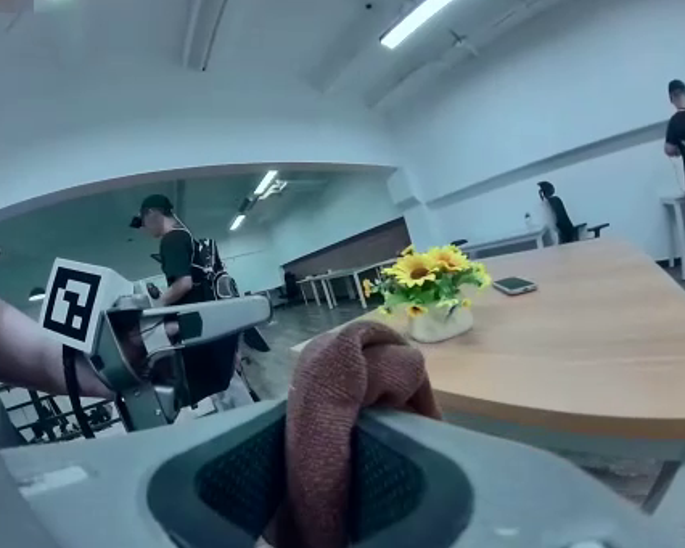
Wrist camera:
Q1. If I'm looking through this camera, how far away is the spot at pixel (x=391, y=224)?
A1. 4.33 m

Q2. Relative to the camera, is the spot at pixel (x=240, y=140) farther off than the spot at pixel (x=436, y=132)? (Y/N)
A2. N

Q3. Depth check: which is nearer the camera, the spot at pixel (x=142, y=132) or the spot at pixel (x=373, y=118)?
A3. the spot at pixel (x=142, y=132)

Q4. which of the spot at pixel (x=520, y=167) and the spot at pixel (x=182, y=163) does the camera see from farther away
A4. the spot at pixel (x=520, y=167)

